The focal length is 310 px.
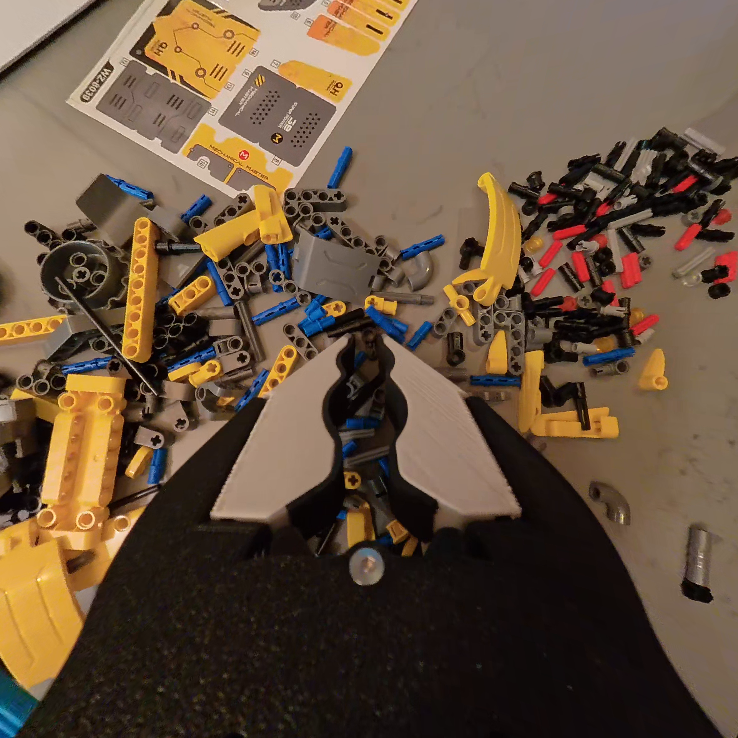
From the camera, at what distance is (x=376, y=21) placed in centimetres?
17.7

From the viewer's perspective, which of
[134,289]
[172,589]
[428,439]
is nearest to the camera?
[172,589]

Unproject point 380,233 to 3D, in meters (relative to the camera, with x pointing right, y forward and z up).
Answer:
(0.006, 0.164, 0.072)

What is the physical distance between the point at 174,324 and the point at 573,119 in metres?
0.24

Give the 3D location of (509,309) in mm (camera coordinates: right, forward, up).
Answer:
(70, 153, 29)

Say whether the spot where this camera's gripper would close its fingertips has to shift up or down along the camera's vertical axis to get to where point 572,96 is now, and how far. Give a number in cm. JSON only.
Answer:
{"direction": "up", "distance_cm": 14.0}

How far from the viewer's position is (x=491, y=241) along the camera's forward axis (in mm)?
138

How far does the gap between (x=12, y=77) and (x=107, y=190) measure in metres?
0.10

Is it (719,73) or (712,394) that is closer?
(712,394)

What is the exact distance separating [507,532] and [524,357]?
0.11 m

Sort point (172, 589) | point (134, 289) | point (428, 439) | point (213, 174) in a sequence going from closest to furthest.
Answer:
point (172, 589) < point (428, 439) < point (134, 289) < point (213, 174)

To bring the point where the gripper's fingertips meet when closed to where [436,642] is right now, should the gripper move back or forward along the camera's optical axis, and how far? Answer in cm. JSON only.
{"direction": "back", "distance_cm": 10.9}

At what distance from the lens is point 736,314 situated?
163 millimetres

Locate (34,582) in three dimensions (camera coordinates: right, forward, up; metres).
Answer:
(-0.129, 0.119, -0.082)

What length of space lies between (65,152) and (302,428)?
20.9cm

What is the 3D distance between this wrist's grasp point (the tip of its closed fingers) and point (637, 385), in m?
0.14

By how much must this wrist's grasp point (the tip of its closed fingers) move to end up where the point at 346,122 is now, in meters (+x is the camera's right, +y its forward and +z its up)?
(-0.012, 0.017, 0.121)

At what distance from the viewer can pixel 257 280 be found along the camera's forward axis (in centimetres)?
15.2

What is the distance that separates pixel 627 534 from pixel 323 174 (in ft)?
0.78

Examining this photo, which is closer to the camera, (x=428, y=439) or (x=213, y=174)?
(x=428, y=439)

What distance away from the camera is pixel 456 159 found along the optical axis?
16.9 cm

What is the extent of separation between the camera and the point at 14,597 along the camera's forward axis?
117mm

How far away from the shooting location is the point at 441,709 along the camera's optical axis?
1.51 inches

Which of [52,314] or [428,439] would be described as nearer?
[428,439]

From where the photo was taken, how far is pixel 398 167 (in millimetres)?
168

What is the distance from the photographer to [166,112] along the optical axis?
0.548 feet

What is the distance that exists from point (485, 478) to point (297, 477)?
0.04 metres
